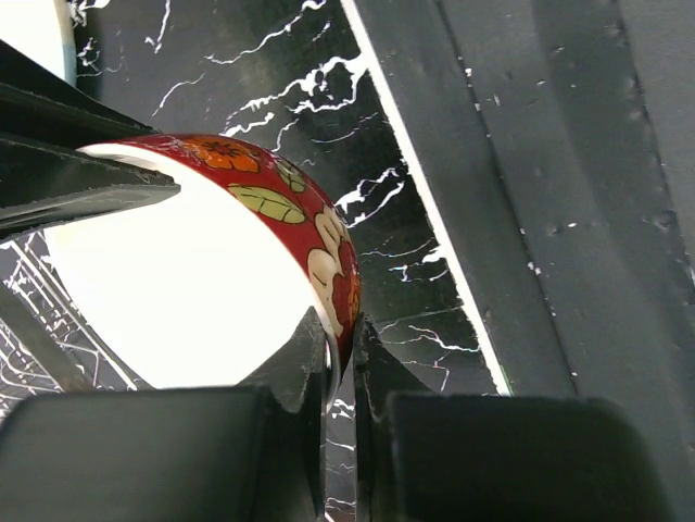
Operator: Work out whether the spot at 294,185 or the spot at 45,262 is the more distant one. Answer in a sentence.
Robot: The spot at 45,262 is more distant.
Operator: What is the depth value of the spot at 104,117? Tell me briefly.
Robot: Around 12.6 cm.
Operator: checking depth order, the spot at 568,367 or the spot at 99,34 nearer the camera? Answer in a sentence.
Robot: It's the spot at 568,367.
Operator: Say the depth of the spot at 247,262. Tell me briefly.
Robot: Looks like 17.4 cm.
